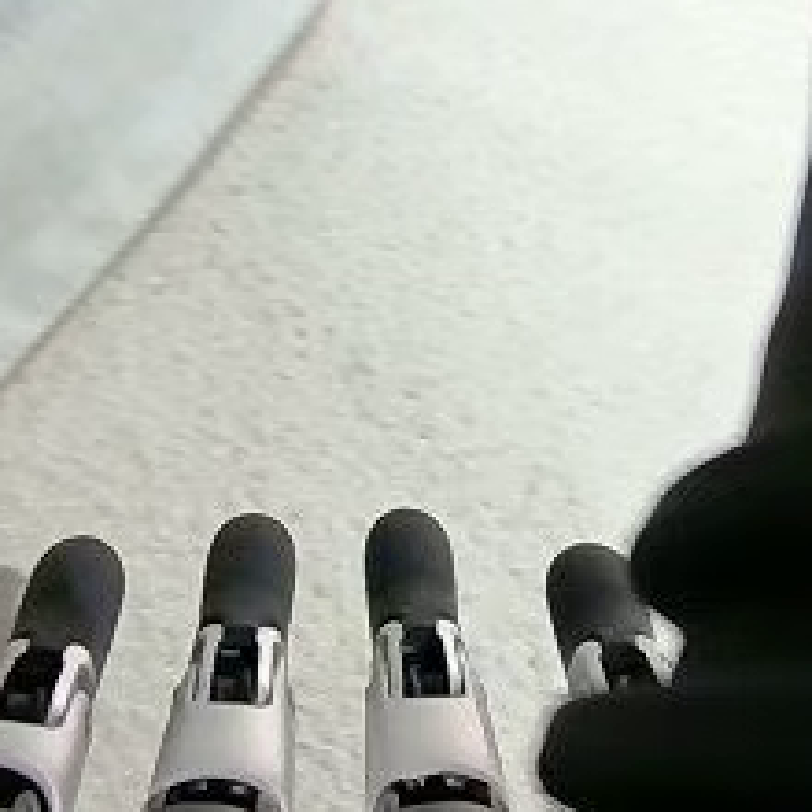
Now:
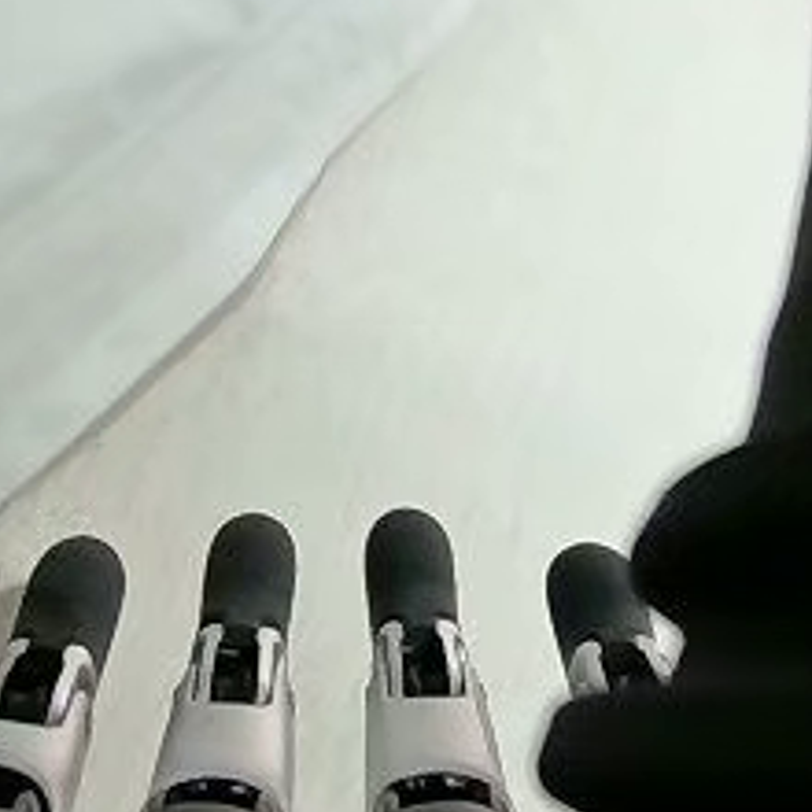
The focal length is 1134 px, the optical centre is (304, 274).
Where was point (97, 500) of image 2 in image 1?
[241, 243]
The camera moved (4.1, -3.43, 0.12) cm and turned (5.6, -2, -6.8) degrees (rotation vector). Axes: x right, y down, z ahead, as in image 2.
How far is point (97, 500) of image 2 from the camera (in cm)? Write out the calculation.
Same point in image 1: (241, 243)
Lens distortion: small
Without the rotation = (241, 243) rotated by (-5.6, 2, 6.8) degrees = (278, 349)
Disparity in x = 278 - 97 = 181 px
Pixels from centre = 278 - 304 = -26 px
Depth = (focal length * move right - pixels from centre * move ahead) / disparity = (1134 * 4.1 - (-26) * 0.12) / 181 = (4649.4 - (-3.12)) / 181 = 4652.52 / 181 = 25.7 cm
